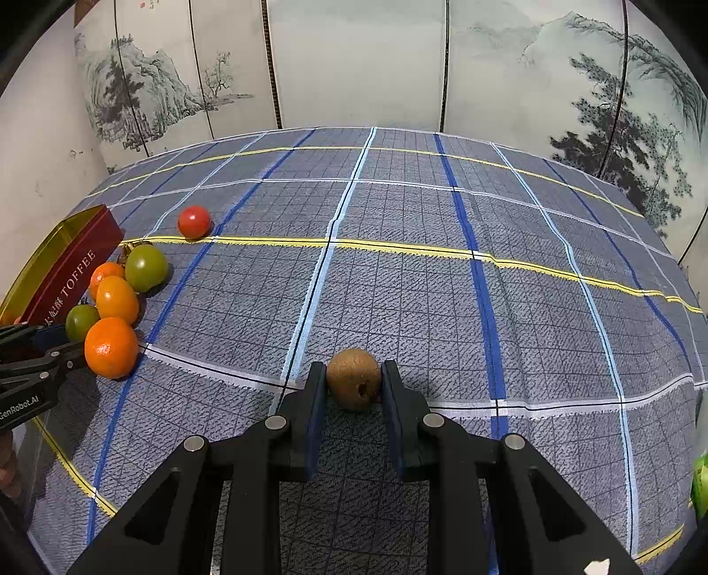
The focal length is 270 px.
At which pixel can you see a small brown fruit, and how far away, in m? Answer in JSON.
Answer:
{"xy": [354, 384], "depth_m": 0.104}

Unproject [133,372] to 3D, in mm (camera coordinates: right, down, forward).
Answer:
(-139, 46, 128)

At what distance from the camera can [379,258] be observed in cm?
18.1

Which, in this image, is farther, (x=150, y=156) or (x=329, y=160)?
(x=150, y=156)

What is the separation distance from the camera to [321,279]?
0.171m

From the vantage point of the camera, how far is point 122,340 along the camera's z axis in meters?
0.118

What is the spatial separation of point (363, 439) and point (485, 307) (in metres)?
0.104

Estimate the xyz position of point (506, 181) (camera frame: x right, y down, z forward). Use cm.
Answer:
(18.8, -14.5, 26.8)

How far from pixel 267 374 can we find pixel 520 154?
490mm

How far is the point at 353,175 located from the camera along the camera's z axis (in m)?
0.267

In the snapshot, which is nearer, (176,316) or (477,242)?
(176,316)

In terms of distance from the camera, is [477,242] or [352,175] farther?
[352,175]

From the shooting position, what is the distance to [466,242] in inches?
7.47

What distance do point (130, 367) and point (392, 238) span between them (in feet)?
0.656

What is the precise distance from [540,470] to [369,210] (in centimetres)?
21.3

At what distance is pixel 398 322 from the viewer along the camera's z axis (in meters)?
0.148

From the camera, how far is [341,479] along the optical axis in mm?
97

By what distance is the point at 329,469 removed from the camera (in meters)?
0.100
